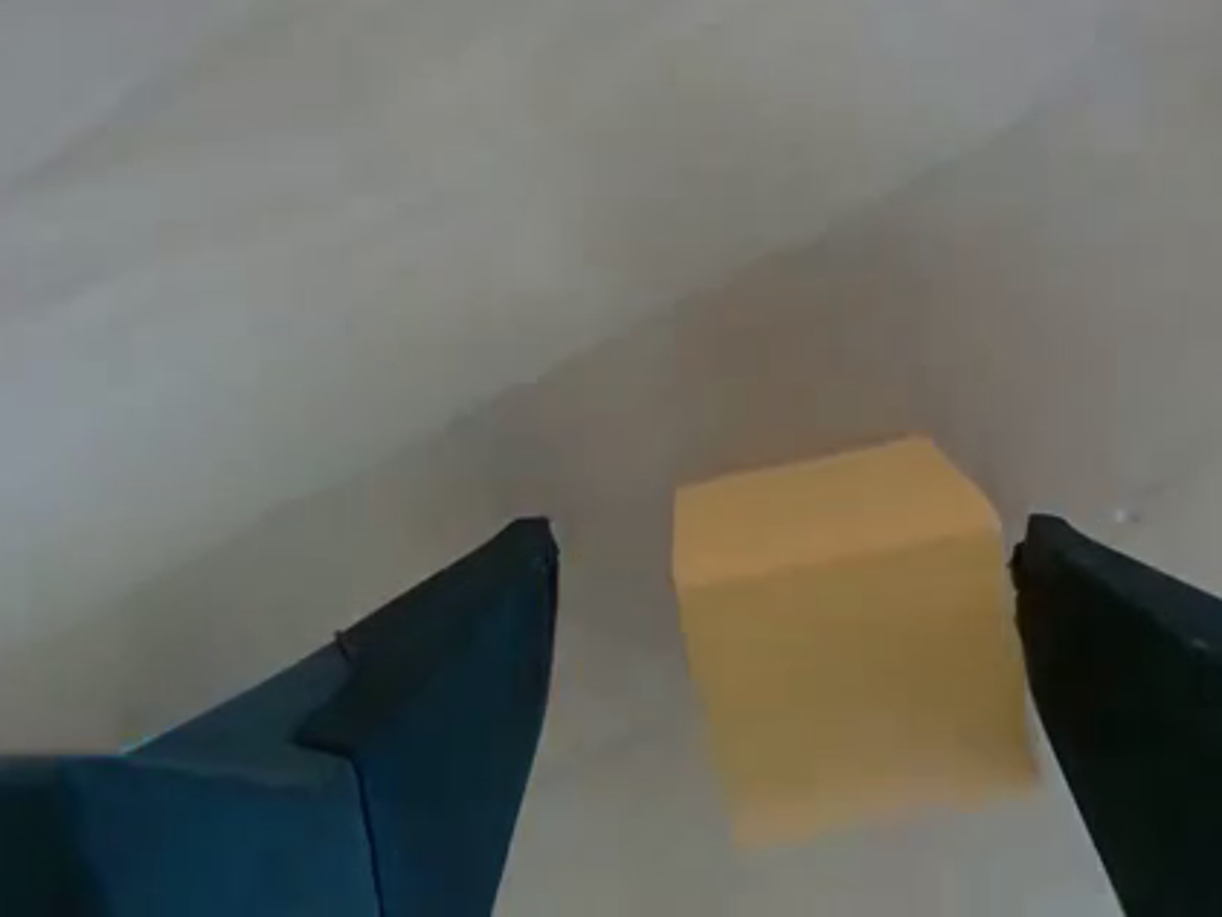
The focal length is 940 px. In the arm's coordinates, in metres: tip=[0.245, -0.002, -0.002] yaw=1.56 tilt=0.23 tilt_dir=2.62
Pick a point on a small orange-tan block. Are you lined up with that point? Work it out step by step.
Small orange-tan block: pixel (851, 634)
Spot straight below the gripper: (771, 569)
Offset right in the picture ≈ 0.004 m
Offset up in the picture ≈ -0.001 m
Picture right, in the arm's axes = (cos(yaw), sin(yaw)) = (cos(1.56), sin(1.56)) = (0.011, 1.000)
Picture up, in the arm's axes = (-sin(yaw), cos(yaw)) = (-1.000, 0.011)
Move = offset right × picture right + offset up × picture up = 0.004 × (0.011, 1.000) + (-0.001) × (-1.000, 0.011) = (0.001, 0.004) m
New position = tip + move = (0.245, -0.002) + (0.001, 0.004) = (0.246, 0.002) m
Length of the move = √(0.001² + 0.004²) = 0.004 m
Lined up (within 0.02 m)? 0.004 < 0.02, so yes
